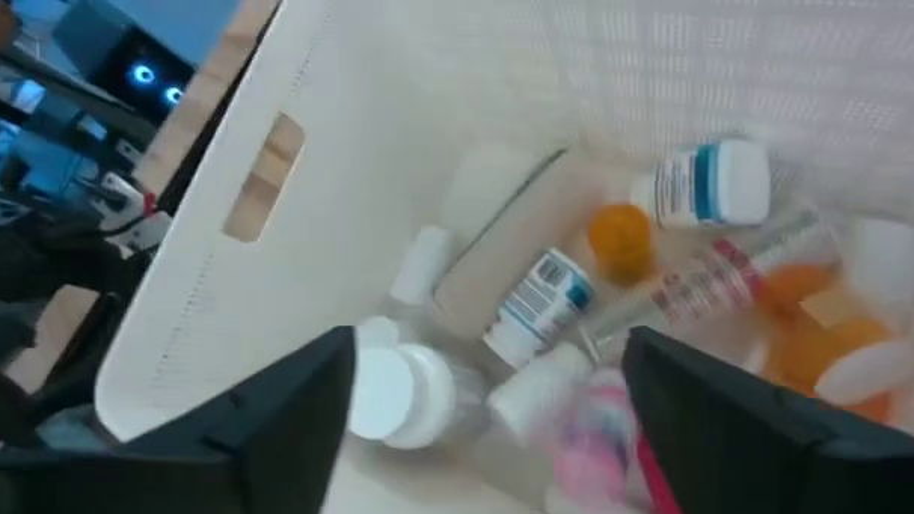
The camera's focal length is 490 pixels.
Should the robot move its gripper left or right to get away from the orange container seen at (x=620, y=240)?
Answer: Left
Based on the image, should the gripper go right or left to steer clear of the blue-labelled white bottle?
Answer: Left
